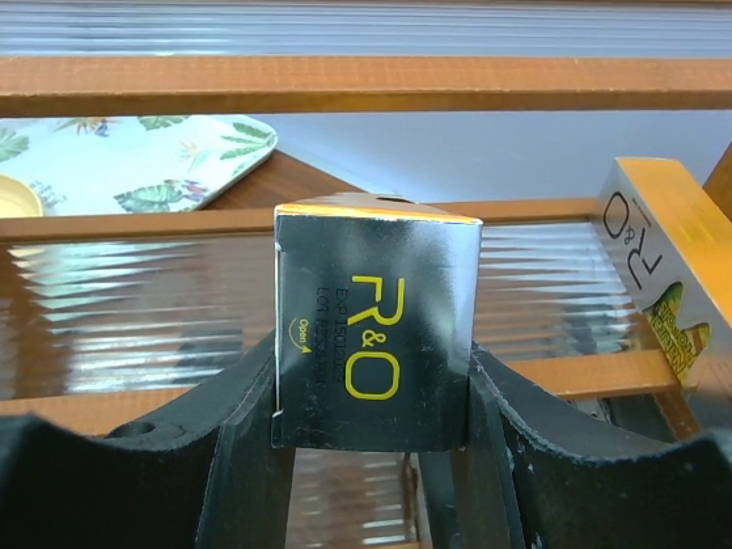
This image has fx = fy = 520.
From this vantage point, how far off is the spot at (x=225, y=53)? (Unit: cm)
17.5
How far are the spot at (x=282, y=388) and the spot at (x=42, y=182) from each other? (Unit: cm)
58.8
Which sits further from the lens, the spot at (x=688, y=43) or the spot at (x=646, y=72)?
spot at (x=688, y=43)
Please determine how far apart the spot at (x=688, y=43) and the spot at (x=637, y=248) are. (Unit: cm)
10.8
Distance from the spot at (x=440, y=62) to the spot at (x=646, y=72)? (Unit: cm)
7.4
From the camera's point of view, is the spot at (x=42, y=182) or the spot at (x=282, y=388) farther away?
spot at (x=42, y=182)
